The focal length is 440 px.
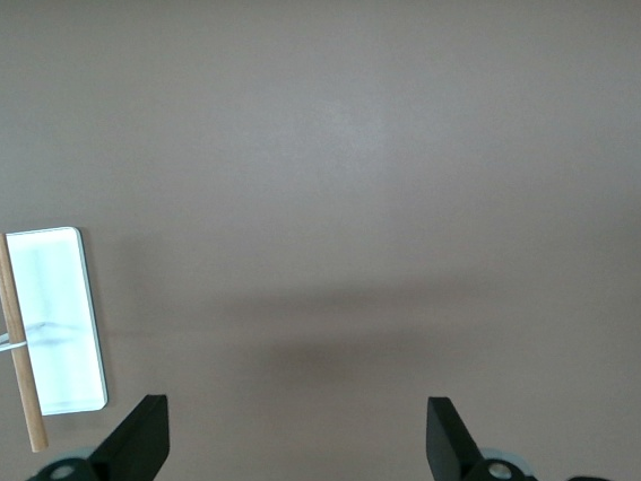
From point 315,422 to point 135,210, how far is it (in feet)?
1.170

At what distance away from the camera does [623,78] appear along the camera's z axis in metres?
0.509

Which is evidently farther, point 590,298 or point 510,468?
point 590,298

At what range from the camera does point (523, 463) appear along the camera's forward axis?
0.557 meters

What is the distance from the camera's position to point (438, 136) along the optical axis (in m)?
0.526

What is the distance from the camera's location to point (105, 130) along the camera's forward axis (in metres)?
0.544

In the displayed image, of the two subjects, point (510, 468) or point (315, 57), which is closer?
point (510, 468)

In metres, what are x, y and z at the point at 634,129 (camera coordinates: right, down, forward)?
(0.377, -0.134, 0.515)

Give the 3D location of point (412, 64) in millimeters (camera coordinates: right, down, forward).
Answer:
(110, -210, 519)

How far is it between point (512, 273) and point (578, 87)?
23.6 cm

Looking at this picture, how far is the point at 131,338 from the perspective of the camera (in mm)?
568

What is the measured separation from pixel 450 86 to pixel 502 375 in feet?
1.202

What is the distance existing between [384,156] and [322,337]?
0.239m

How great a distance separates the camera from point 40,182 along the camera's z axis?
554 millimetres

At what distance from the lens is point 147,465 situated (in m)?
0.134

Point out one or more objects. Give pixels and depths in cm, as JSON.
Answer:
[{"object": "rack", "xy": [59, 320], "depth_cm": 56.3}]

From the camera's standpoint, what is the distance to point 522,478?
0.101 meters

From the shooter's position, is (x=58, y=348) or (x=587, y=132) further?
(x=58, y=348)
